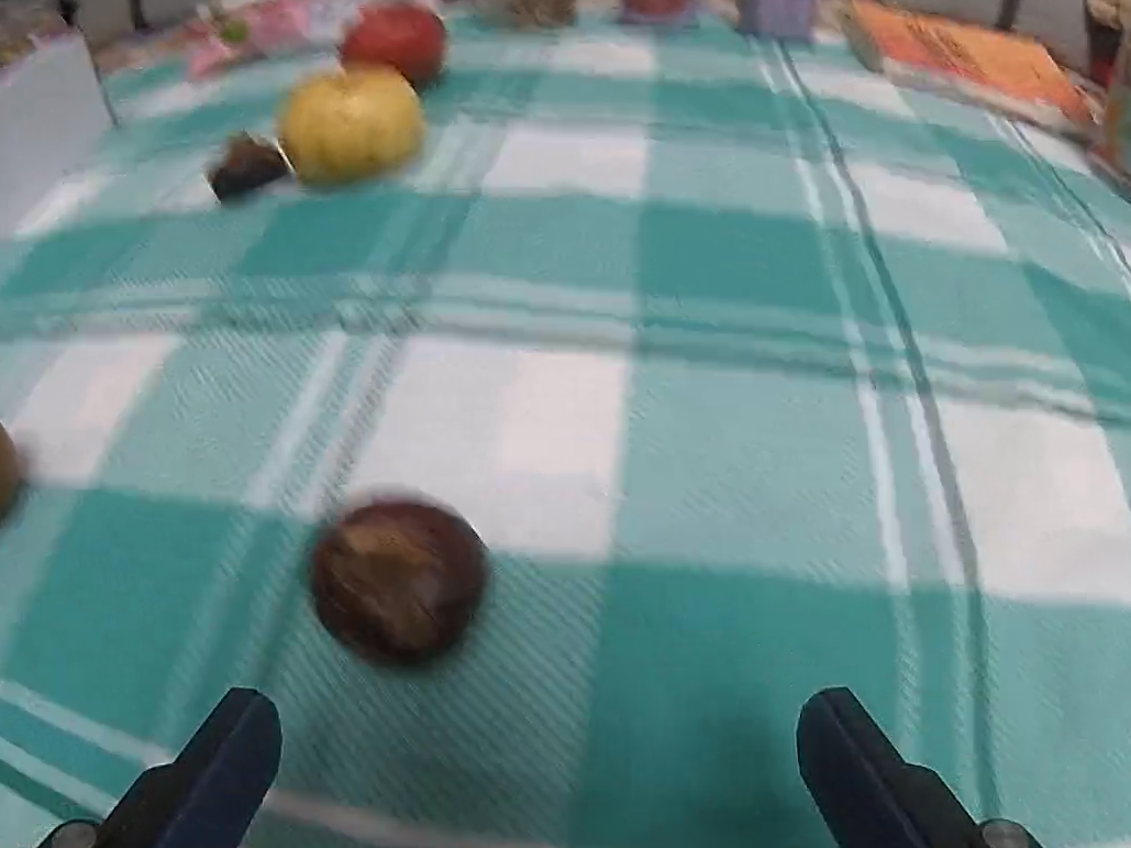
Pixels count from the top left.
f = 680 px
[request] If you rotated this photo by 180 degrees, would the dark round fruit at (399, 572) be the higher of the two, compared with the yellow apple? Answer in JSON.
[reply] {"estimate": "yes"}
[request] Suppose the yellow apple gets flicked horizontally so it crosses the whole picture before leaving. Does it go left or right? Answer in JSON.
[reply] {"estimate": "right"}
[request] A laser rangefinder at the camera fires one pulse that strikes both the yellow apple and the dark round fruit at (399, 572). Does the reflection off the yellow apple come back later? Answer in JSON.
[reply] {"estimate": "yes"}
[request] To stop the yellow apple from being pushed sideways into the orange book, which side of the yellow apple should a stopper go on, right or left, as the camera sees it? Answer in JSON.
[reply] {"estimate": "right"}
